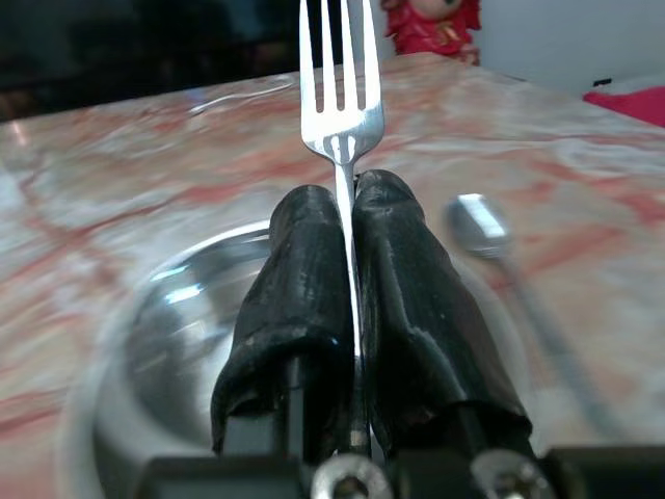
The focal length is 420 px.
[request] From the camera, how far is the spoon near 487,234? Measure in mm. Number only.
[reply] 274
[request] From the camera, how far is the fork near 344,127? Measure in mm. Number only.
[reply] 113
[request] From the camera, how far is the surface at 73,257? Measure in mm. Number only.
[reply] 343
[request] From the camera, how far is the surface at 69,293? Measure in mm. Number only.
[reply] 300
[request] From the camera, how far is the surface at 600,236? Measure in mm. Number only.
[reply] 295
